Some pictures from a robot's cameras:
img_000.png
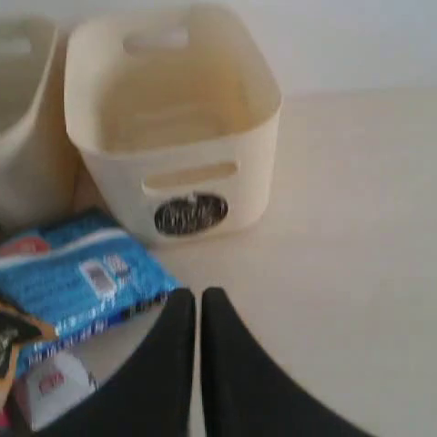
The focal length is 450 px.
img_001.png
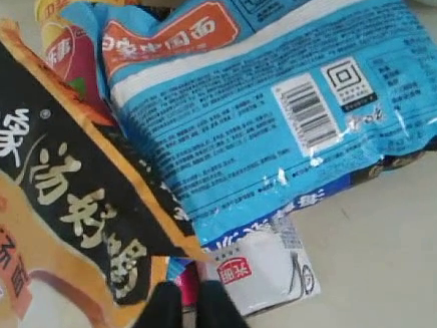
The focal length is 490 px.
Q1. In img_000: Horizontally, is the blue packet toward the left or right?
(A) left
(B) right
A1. A

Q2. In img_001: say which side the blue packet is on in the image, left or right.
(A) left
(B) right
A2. B

